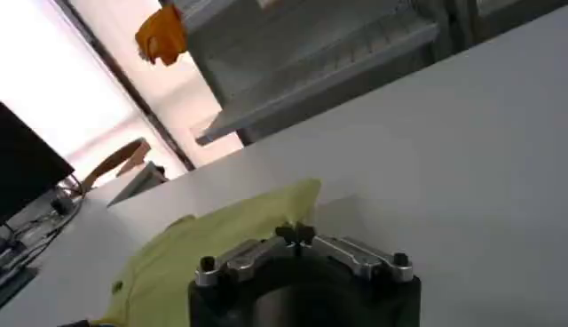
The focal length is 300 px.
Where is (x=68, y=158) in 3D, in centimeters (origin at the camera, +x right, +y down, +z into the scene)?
(-173.6, -8.3, 230.8)

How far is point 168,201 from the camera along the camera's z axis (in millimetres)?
560

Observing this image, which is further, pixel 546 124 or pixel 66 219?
pixel 66 219

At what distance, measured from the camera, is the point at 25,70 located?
1932mm

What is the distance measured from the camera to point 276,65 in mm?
1308

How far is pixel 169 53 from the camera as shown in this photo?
97.4 centimetres

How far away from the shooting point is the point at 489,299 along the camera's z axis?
162 mm

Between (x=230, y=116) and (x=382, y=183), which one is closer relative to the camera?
(x=382, y=183)

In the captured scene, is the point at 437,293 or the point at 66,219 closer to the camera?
the point at 437,293

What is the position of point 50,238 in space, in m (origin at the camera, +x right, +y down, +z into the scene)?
(-0.658, 0.192, 0.806)

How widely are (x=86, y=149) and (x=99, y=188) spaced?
1501 millimetres

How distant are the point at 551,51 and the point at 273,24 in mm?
1069

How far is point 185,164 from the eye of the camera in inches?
80.69

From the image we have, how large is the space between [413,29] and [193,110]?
1.349 m

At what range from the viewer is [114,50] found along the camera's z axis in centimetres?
169.9

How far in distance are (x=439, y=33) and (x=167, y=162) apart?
185.9 cm

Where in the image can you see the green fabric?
(204,249)

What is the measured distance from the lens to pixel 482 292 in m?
0.167
